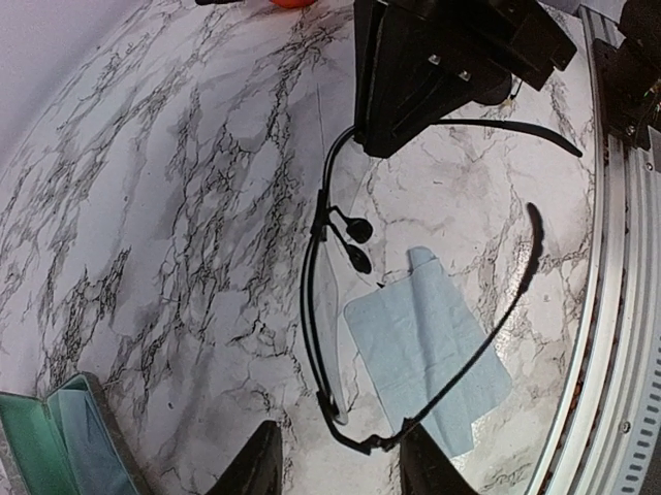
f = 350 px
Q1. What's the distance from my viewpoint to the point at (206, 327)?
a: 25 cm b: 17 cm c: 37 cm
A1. a

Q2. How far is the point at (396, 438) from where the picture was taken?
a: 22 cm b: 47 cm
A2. a

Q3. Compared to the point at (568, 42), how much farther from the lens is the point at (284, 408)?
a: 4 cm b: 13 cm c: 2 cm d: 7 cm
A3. b

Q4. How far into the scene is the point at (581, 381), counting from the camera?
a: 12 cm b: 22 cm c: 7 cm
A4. b

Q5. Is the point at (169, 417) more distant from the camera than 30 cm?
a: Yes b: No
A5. b

